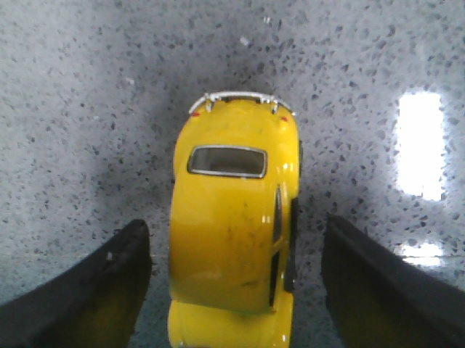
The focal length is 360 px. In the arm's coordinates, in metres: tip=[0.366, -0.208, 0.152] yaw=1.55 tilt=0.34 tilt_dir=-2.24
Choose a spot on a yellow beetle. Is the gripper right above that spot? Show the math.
Yellow beetle: pixel (237, 151)
Going straight down, the gripper lands at: (231, 261)
Gap right in the image ~ 0.002 m
Gap up in the image ~ 0.036 m
Image right, in the arm's axes = (cos(yaw), sin(yaw)) = (cos(1.55), sin(1.55)) = (0.021, 1.000)
Image up, in the arm's axes = (-sin(yaw), cos(yaw)) = (-1.000, 0.021)
Move = gap right * image right + gap up * image up = 0.002 * (0.021, 1.000) + 0.036 * (-1.000, 0.021) = (-0.036, 0.003) m
Target = tip + move = (0.366, -0.208) + (-0.036, 0.003) = (0.330, -0.205) m
Distance to move = sqrt((-0.036)**2 + 0.003**2) = 0.036 m
Lined up (within 0.02 m)? 0.036 >= 0.02, so no
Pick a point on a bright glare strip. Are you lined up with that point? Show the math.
Bright glare strip: pixel (420, 130)
Going straight down, the gripper lands at: (231, 261)
Gap right in the image ~ 0.057 m
Gap up in the image ~ 0.043 m
Image right, in the arm's axes = (cos(yaw), sin(yaw)) = (cos(1.55), sin(1.55)) = (0.021, 1.000)
Image up, in the arm's axes = (-sin(yaw), cos(yaw)) = (-1.000, 0.021)
Move = gap right * image right + gap up * image up = 0.057 * (0.021, 1.000) + 0.043 * (-1.000, 0.021) = (-0.042, 0.058) m
Target = tip + move = (0.366, -0.208) + (-0.042, 0.058) = (0.324, -0.150) m
Distance to move = sqrt((-0.042)**2 + 0.058**2) = 0.072 m
Lined up (within 0.02 m)? 0.072 >= 0.02, so no
